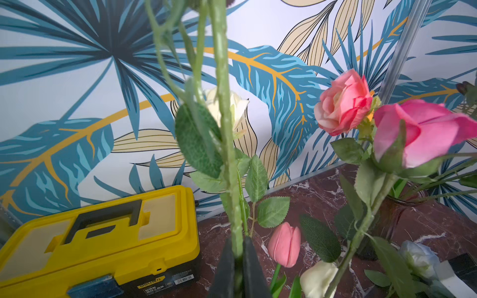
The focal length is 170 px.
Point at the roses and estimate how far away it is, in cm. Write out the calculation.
Location: (343, 103)
Edge pixels: (327, 89), (362, 119)
Apparent size = √((362 - 327)² + (119 - 89)²) = 46 px
Real size ≈ 5.8 cm
Distance from the camera = focal length · real size / apparent size = 170 · 5.8 / 46 = 21.4 cm
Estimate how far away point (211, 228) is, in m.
0.530
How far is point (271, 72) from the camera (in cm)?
46.8
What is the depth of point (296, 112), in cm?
57.4
